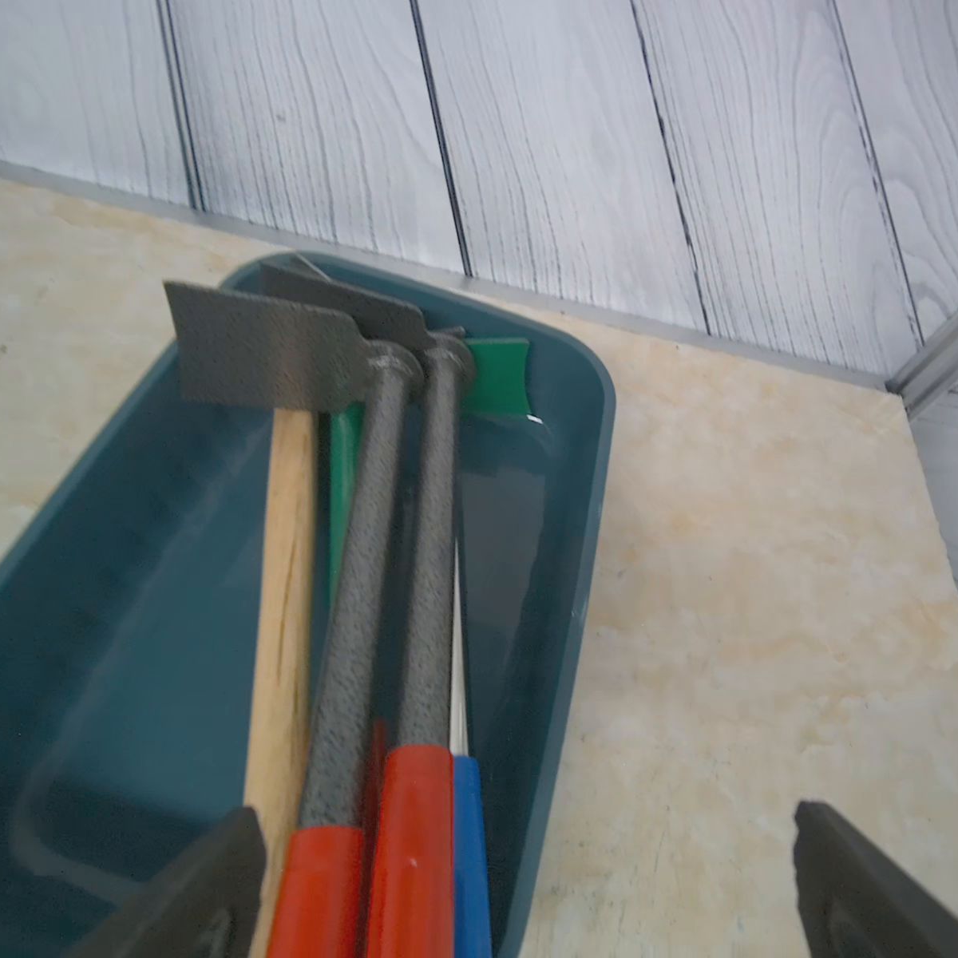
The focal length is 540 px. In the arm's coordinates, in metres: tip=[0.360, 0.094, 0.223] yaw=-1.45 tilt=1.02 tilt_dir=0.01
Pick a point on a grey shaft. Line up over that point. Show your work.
Grey shaft: at (358, 538)
Where the gripper would land: (479, 830)
Gap right in the image: about -0.061 m
Gap up in the image: about 0.104 m
Image right, in the arm's axes = (cos(yaw), sin(yaw)) = (cos(-1.45), sin(-1.45)) = (0.121, -0.993)
Image up, in the arm's axes = (-sin(yaw), cos(yaw)) = (0.993, 0.121)
Move = gap right * image right + gap up * image up = -0.061 * (0.121, -0.993) + 0.104 * (0.993, 0.121) = (0.096, 0.073) m
Target = tip + move = (0.360, 0.094) + (0.096, 0.073) = (0.456, 0.167) m
Distance to move = sqrt(0.096^2 + 0.073^2) = 0.121 m
Lined up already (within 0.02 m)? 0.121 >= 0.02, so no
